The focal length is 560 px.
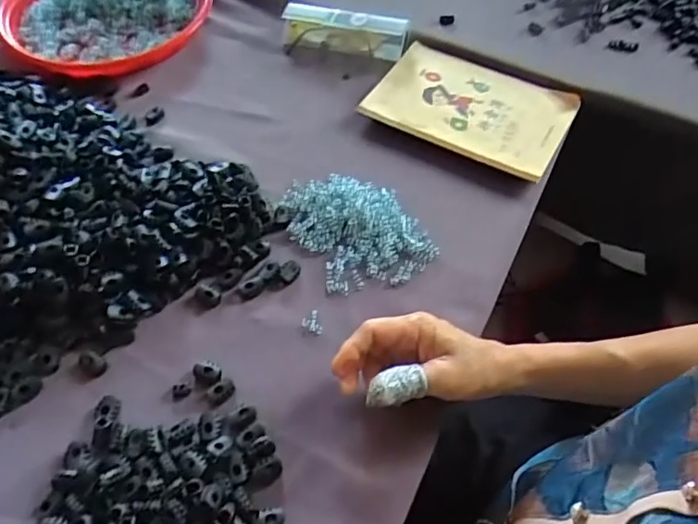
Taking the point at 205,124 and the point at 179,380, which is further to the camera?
the point at 205,124

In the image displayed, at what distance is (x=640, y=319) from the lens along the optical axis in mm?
912

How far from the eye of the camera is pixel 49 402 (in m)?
0.443

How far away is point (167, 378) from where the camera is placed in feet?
1.504

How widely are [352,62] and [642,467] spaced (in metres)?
0.529

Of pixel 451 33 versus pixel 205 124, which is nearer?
pixel 205 124

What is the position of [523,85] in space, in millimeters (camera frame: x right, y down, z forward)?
(201, -203, 648)

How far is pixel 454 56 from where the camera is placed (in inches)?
26.64

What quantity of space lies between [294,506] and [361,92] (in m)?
0.454

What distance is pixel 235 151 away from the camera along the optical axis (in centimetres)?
59.6

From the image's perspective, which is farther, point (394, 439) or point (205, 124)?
point (205, 124)

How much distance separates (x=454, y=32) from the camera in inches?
27.99

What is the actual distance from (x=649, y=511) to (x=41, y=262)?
467mm

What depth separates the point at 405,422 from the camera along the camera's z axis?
1.438ft

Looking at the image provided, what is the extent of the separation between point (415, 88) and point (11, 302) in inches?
18.59

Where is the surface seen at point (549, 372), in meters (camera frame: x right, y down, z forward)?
(0.148, 0.082, 0.416)

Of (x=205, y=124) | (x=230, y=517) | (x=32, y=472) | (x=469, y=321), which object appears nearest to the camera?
(x=230, y=517)

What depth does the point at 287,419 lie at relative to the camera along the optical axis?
0.436m

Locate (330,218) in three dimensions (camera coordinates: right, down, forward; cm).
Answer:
(-1.7, -4.1, 53.8)

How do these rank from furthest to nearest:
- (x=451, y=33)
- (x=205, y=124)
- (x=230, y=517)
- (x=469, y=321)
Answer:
(x=451, y=33) > (x=205, y=124) > (x=469, y=321) > (x=230, y=517)

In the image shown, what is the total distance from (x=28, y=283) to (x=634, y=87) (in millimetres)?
666

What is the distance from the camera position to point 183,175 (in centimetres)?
54.4

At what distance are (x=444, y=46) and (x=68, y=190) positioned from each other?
454mm
